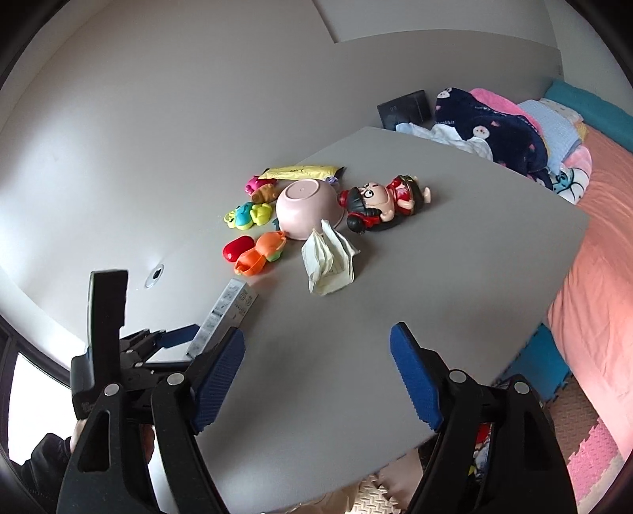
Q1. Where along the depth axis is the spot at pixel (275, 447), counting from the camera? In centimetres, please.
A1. 15.8cm

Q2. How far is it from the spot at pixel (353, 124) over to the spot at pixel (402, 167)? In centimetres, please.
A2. 23.3cm

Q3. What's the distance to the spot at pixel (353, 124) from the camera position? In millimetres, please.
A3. 481mm

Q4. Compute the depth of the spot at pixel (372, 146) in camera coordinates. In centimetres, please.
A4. 41.2cm

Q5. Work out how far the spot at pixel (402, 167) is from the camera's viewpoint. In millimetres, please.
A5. 331mm

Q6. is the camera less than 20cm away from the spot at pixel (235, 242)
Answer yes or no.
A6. no

